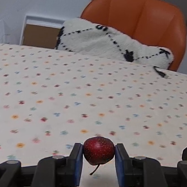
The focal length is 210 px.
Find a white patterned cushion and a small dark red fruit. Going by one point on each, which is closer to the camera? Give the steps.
White patterned cushion: pixel (113, 43), depth ≈ 79.0 cm
Small dark red fruit: pixel (98, 150), depth ≈ 14.3 cm
Comparison: 14.3 < 79.0
Closer: small dark red fruit
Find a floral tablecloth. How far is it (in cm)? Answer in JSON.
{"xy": [51, 102], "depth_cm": 28.6}
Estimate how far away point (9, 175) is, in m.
0.081
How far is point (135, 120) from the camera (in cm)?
29.8
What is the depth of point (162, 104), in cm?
35.6
